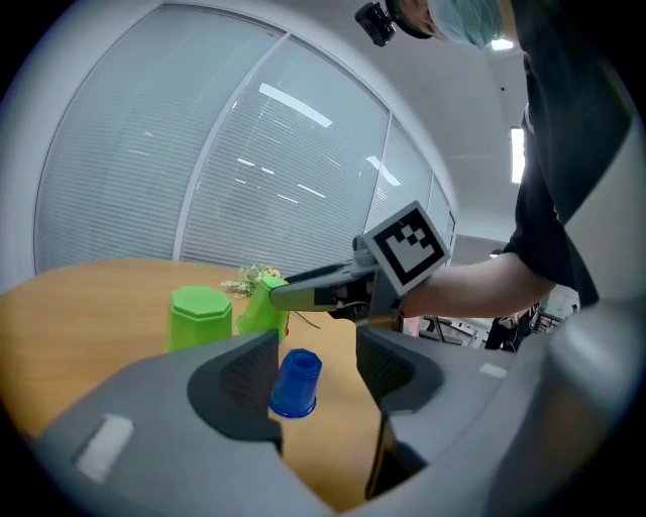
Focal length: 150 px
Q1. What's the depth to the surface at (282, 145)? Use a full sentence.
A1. The camera sees the surface at (282, 145) at a depth of 69.6 centimetres.

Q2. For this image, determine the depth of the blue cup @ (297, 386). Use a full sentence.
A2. Relative to the camera, the blue cup @ (297, 386) sits at a depth of 14.8 centimetres.

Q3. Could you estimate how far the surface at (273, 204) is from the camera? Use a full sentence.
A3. The surface at (273, 204) appears at a camera distance of 74.9 centimetres.

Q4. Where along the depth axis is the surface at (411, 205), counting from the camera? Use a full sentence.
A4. The range from the camera to the surface at (411, 205) is 12.0 centimetres.

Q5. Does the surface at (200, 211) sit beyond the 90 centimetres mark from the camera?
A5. No.

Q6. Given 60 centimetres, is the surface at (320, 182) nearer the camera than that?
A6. No.

